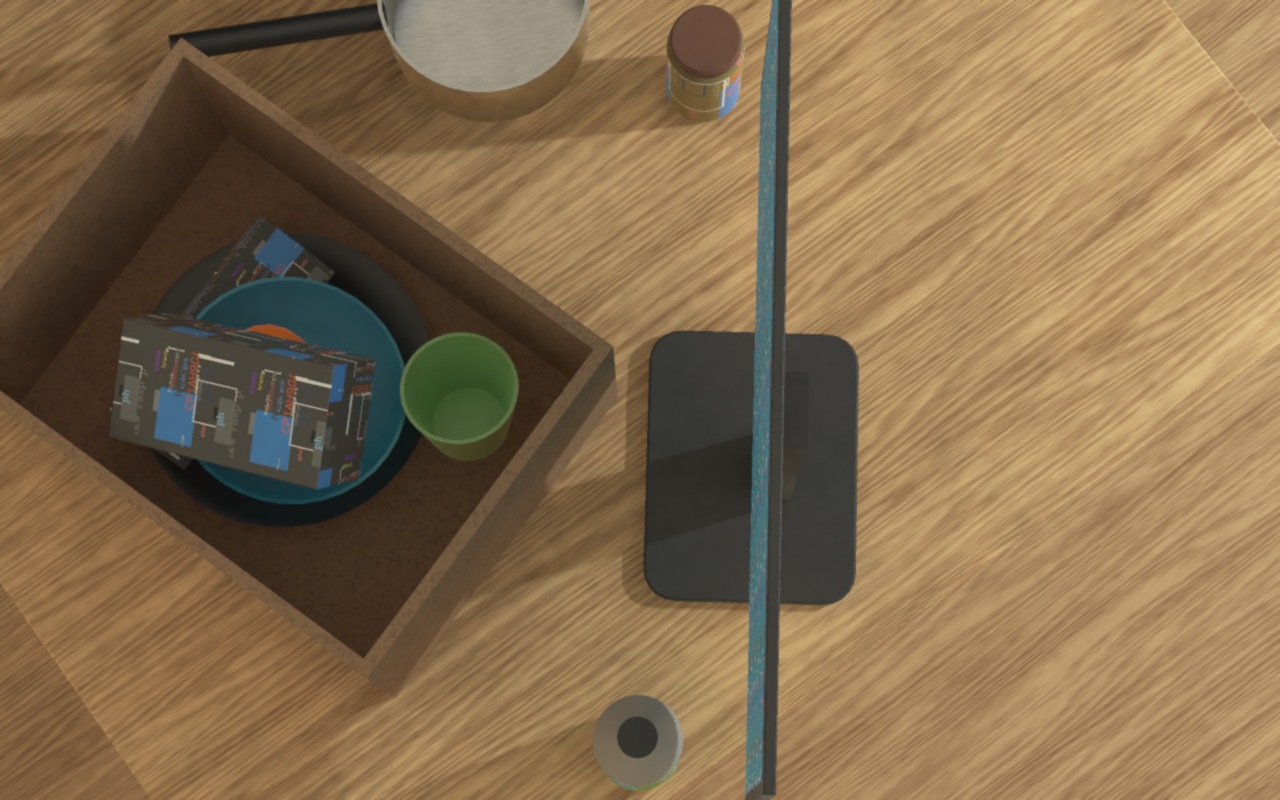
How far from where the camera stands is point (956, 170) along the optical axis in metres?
2.218

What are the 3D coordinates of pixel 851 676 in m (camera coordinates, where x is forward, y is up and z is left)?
(2.827, -0.290, -0.222)

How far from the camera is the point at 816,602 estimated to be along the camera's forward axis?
214.7 centimetres

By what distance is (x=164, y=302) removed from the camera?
218.2cm

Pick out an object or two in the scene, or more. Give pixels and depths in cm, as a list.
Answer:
- cup (461, 394): 213.9 cm
- monitor (720, 448): 216.9 cm

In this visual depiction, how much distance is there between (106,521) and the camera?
2.171 m

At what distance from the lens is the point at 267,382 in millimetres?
1928

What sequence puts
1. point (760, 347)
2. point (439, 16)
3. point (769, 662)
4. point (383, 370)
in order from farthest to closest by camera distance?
point (439, 16) > point (383, 370) > point (760, 347) > point (769, 662)

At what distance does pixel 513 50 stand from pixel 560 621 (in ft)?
1.560

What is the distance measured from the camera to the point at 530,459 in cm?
196.1

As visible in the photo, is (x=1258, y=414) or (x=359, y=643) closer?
(x=359, y=643)

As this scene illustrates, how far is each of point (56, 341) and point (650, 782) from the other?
60.2 cm

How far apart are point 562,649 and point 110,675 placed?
1.186 ft

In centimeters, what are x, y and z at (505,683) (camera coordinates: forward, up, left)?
(214.7, -22.6, 10.7)

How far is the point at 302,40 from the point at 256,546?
406 mm

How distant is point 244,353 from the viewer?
76.10 inches

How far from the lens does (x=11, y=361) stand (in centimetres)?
210.2

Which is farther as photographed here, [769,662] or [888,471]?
[888,471]
